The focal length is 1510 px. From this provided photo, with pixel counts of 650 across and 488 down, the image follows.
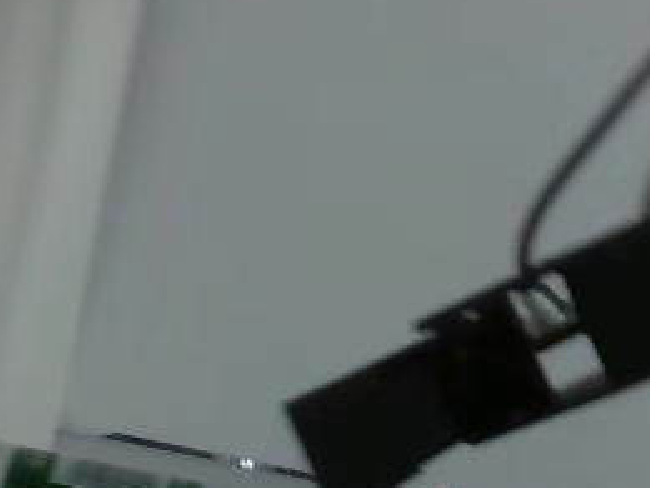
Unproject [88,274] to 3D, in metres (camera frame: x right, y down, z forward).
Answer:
(-0.135, 0.018, 0.877)

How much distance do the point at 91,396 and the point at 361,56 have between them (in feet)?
0.869

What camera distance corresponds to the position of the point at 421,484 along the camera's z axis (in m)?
0.921

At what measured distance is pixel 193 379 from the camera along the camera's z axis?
905 mm

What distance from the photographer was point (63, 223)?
2.258 ft

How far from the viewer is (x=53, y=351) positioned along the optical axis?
779 millimetres

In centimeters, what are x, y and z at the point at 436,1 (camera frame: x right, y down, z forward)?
(6.0, -12.9, 81.4)

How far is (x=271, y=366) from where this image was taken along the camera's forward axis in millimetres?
899

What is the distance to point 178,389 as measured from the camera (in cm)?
90.8

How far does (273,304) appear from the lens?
884mm

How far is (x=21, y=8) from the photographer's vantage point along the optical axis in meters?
0.434

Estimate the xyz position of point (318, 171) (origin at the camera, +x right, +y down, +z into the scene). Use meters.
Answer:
(-0.003, -0.041, 0.853)

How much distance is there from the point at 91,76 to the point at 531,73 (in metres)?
0.275

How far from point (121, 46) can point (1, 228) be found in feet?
0.923

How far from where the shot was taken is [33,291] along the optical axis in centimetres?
62.7

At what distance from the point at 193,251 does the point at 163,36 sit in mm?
125

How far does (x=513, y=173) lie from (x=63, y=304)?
25.8 cm
